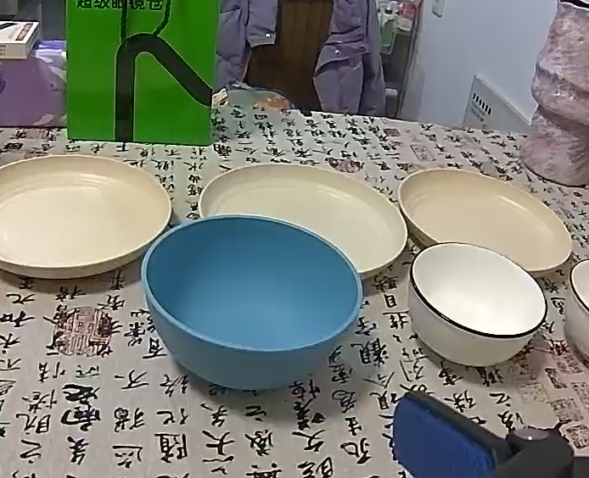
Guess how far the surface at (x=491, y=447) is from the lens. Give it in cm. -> 10.5 centimeters
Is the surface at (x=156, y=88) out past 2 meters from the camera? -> No
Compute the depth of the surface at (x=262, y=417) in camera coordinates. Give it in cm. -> 42.3 centimeters
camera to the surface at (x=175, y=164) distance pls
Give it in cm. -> 70.4 centimeters
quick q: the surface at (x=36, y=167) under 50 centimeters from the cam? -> No
